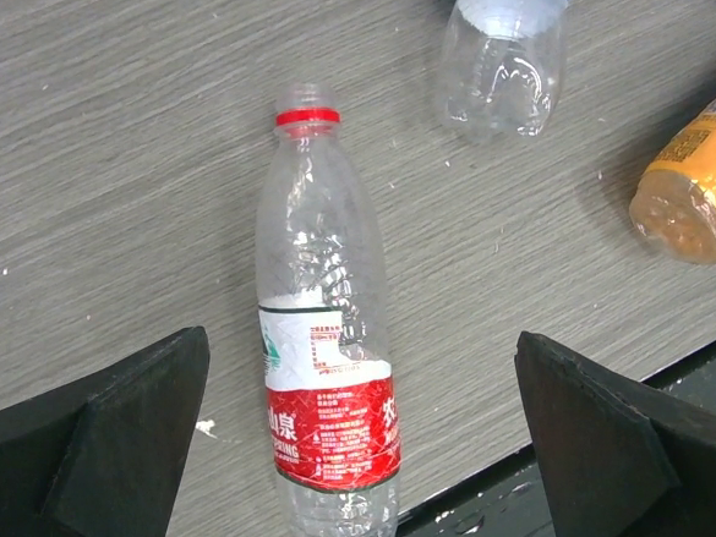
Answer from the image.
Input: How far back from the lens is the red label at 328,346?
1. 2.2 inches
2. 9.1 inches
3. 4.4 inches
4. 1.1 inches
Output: 2
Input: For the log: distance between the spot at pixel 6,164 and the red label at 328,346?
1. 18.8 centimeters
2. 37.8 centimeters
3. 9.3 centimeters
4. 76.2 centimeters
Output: 1
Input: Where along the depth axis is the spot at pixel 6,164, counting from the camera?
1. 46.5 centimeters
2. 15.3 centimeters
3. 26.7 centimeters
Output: 3
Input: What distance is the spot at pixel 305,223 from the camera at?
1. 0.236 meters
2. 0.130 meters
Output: 1
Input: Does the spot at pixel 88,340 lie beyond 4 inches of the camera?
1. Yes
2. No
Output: 1
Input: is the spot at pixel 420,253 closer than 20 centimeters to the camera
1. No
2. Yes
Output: 1
